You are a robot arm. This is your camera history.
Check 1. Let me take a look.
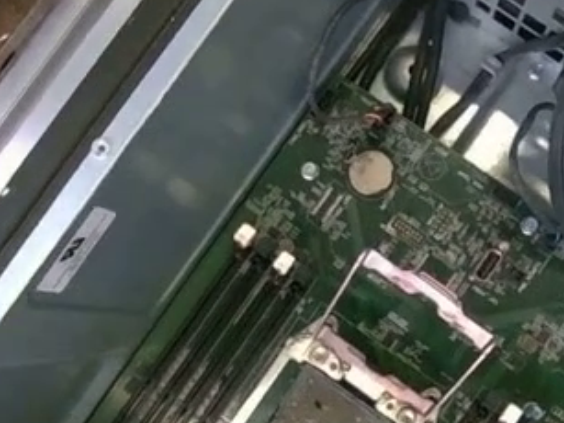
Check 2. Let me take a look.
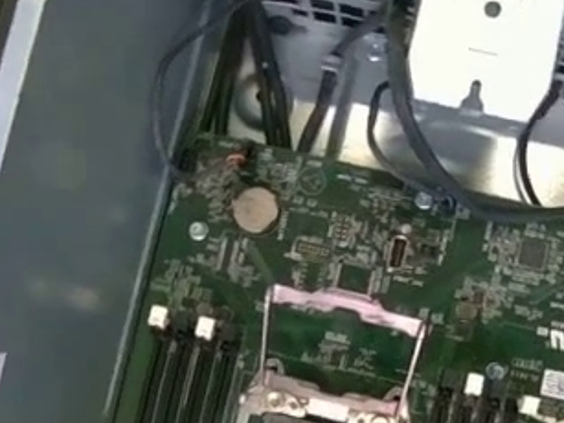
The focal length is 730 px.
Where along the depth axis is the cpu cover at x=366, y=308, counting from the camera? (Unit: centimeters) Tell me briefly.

About 31.5 centimetres from the camera.

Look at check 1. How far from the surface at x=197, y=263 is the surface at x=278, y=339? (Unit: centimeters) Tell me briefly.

Best guess: 4.9 centimetres.

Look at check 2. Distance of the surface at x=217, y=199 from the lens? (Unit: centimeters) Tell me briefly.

Estimated at 33.3 centimetres.

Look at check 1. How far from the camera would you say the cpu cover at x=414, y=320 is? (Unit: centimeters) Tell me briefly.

31.4 centimetres, roughly.

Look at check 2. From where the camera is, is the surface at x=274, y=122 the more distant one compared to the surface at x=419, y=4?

yes

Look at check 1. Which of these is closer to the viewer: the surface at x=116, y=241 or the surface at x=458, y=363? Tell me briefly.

the surface at x=116, y=241

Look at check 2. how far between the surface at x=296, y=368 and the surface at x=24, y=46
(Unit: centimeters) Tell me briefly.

Looks like 17.9 centimetres.

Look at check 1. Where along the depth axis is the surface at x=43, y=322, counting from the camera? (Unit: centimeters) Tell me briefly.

That's 23.4 centimetres.

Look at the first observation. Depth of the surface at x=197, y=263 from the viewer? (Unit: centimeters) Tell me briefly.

33.0 centimetres or so.

